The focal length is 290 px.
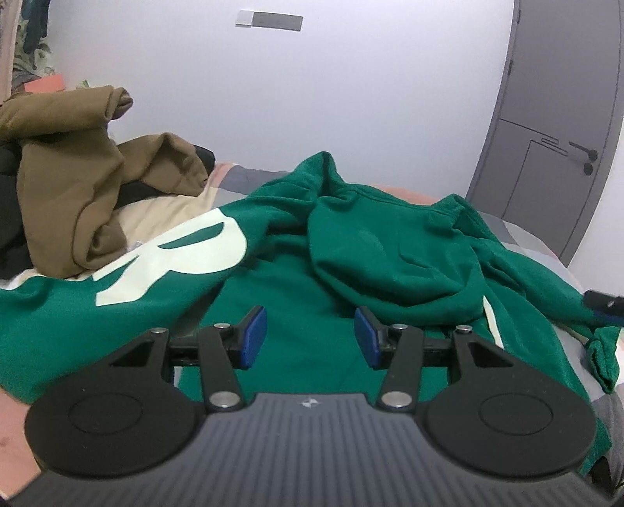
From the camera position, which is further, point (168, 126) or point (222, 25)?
point (168, 126)

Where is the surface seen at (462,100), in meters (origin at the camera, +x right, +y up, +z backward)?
(0.921, 0.918, -1.433)

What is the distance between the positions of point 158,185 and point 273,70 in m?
1.145

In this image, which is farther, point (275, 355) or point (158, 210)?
point (158, 210)

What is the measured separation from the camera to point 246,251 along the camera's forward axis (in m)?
0.328

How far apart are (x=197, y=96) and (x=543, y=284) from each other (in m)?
1.663

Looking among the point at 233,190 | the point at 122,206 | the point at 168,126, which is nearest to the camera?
the point at 122,206

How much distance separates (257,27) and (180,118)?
65.8cm

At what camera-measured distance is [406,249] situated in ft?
1.494

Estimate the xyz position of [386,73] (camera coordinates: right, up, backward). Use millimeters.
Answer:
(410, 976, -1354)

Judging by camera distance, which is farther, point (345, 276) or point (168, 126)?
point (168, 126)

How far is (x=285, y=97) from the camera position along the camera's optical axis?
1.402 meters

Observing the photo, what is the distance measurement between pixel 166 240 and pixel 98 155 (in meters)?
0.228

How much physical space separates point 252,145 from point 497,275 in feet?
4.700

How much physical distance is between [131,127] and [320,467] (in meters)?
1.858

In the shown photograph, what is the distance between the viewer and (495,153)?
1522 millimetres

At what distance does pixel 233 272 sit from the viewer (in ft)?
1.053

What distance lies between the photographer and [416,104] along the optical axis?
1.454m

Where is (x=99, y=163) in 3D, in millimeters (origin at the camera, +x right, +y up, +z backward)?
(-343, 142, -364)

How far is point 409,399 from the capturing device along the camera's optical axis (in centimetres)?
6.2

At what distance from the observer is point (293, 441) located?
0.050 m

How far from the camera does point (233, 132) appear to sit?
1.479 metres

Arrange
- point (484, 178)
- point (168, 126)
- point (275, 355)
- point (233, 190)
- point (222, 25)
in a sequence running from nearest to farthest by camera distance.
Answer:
point (275, 355) < point (233, 190) < point (222, 25) < point (168, 126) < point (484, 178)
